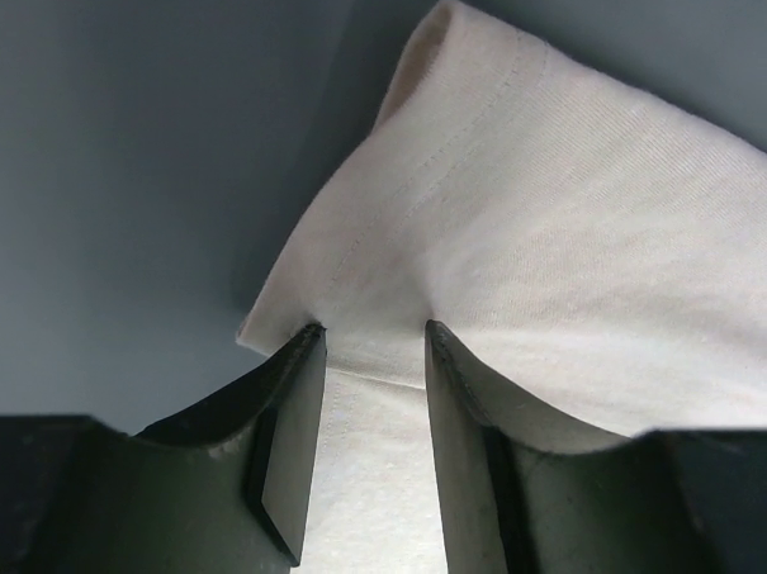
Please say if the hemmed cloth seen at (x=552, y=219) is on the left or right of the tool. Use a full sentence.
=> The lateral correction needed for the hemmed cloth seen at (x=552, y=219) is to the right.
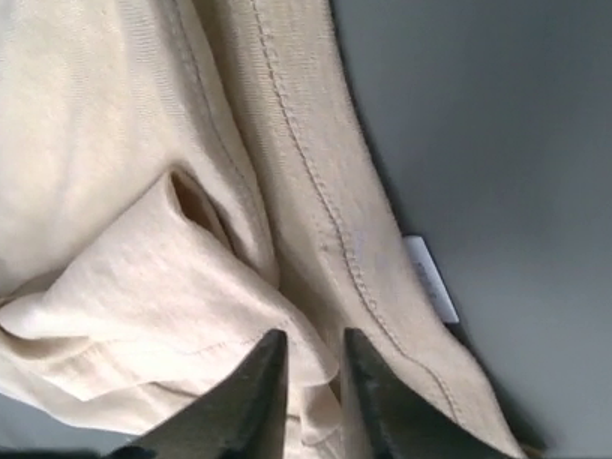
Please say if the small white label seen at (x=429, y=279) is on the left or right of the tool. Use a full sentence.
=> The lateral correction needed for the small white label seen at (x=429, y=279) is to the right.
